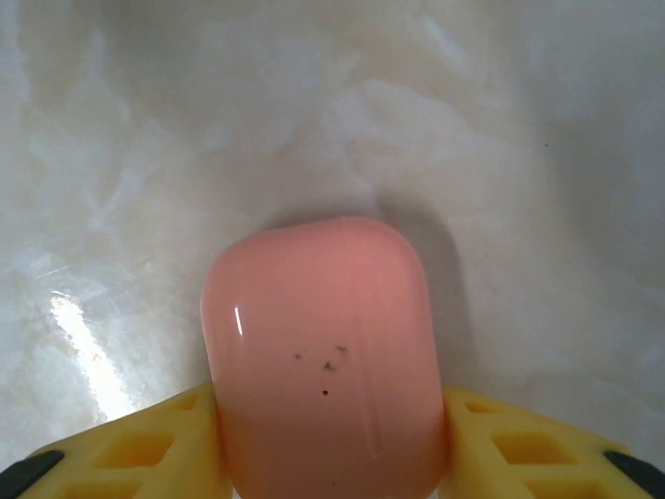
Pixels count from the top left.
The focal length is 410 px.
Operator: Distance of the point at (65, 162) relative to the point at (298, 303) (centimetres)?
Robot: approximately 6.3 centimetres
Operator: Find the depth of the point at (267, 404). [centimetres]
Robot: approximately 7.3 centimetres
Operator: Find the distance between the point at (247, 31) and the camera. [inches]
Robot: approximately 3.5 inches
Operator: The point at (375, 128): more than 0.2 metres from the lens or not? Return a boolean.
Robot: false
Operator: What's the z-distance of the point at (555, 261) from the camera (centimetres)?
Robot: approximately 9.3 centimetres
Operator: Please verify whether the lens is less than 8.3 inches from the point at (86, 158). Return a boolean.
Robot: true
